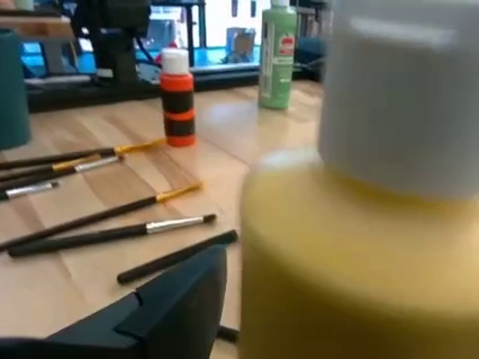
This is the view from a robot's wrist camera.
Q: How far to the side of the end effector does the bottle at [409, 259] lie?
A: right by 5 mm
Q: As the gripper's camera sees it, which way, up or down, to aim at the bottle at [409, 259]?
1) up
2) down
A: 1
